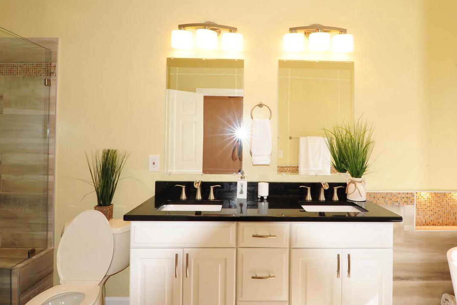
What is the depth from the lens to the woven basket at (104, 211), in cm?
181.3
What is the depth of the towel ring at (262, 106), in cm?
194.1
